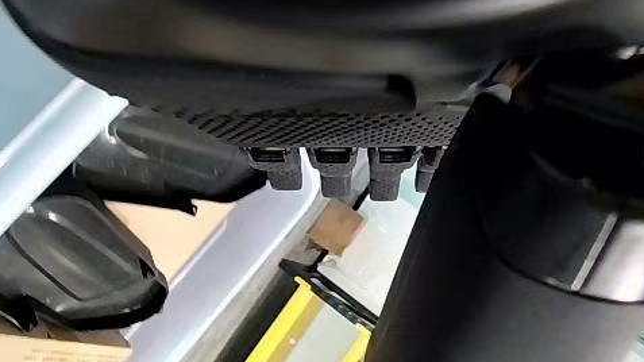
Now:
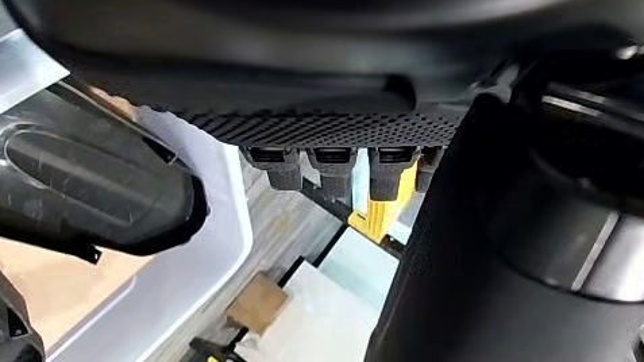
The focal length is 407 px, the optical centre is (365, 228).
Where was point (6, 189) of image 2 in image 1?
[120, 163]
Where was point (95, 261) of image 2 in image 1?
[194, 213]
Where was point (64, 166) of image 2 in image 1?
[159, 137]
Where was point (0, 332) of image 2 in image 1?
[135, 272]
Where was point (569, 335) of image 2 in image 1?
on the gripper
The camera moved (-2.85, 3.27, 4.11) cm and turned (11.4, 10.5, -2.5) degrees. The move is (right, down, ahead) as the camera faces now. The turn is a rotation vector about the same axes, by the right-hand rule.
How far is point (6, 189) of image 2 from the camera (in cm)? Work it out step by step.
Match in image 1: (120, 163)
Lens distortion: small
Corrected for the turn = (120, 163) rotated by (-11.4, -10.5, 2.5) degrees = (11, 228)
Shift in y = 228 - 189 = 39 px
Pixels from centre = 228 - 228 = 0 px
Depth = (focal length · move down - pixels from centre · move ahead) / shift = (407 · 3.27 - 0 · 4.11) / 39 = (1330.89 - 0) / 39 = 1330.89 / 39 = 34.1 cm
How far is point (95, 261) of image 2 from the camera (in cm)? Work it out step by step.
Match in image 1: (194, 213)
Lens distortion: small
Corrected for the turn = (194, 213) rotated by (-11.4, -10.5, 2.5) degrees = (94, 287)
Shift in y = 287 - 261 = 26 px
Pixels from centre = 287 - 228 = 59 px
Depth = (focal length · move down - pixels from centre · move ahead) / shift = (407 · 3.27 - 59 · 4.11) / 26 = (1330.89 - 242.49) / 26 = 1088.4 / 26 = 41.9 cm
